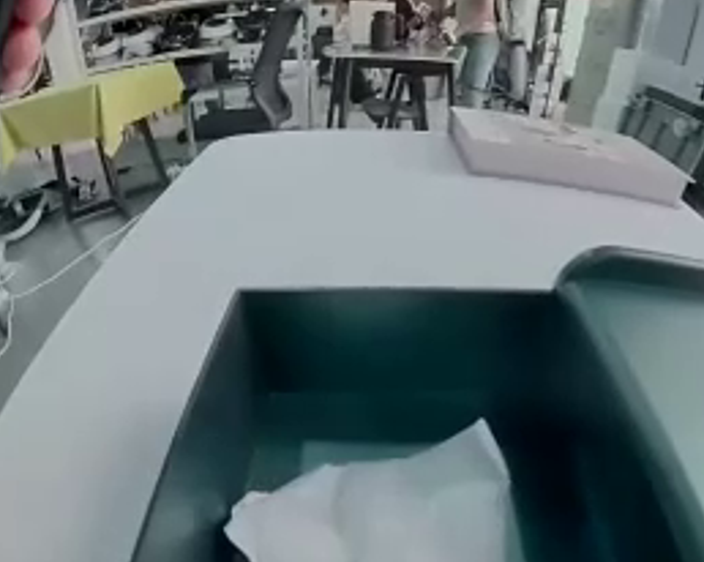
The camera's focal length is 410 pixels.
> Give me the range from the camera to the spot at (631, 124). (in meters) No need to be exact. Just the number.
3.2
> Estimate the distance from the camera to the spot at (156, 170). (in meters) No need to be exact. Just the number.
2.5
> What's the range from the camera to the spot at (192, 151) in meters? No need to be exact. Just the number.
2.0
> Which is farther from the spot the photo was taken from, the spot at (347, 105) or the spot at (137, 162)?
spot at (137, 162)
> Estimate the camera's range to the spot at (413, 64). (in meters) No need to be exact. Just the number.
1.9
